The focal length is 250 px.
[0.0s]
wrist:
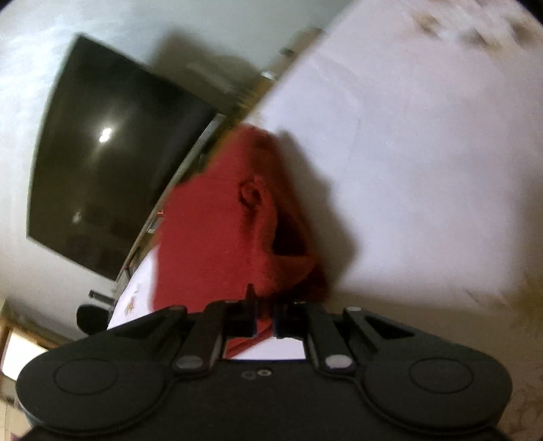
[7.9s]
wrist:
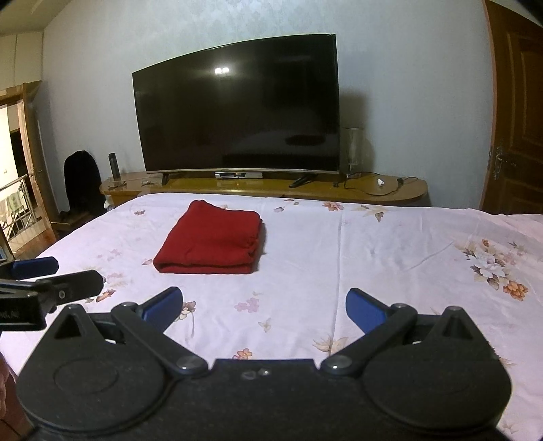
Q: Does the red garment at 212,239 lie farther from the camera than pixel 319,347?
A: Yes
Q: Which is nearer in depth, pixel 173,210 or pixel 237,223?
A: Pixel 237,223
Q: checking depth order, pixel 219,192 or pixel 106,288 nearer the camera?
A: Pixel 106,288
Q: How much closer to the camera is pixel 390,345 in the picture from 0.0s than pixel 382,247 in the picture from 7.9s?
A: 46.6 cm
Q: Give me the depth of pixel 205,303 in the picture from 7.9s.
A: Around 39.7 cm
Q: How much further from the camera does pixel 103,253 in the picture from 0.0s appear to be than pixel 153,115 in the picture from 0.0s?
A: Around 38.7 cm
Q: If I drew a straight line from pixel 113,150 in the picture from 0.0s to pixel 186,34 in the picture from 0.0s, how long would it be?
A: Around 58.4 cm
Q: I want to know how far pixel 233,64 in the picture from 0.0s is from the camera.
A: Around 91.5 cm
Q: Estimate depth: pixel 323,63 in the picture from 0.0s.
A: Around 30.2 cm
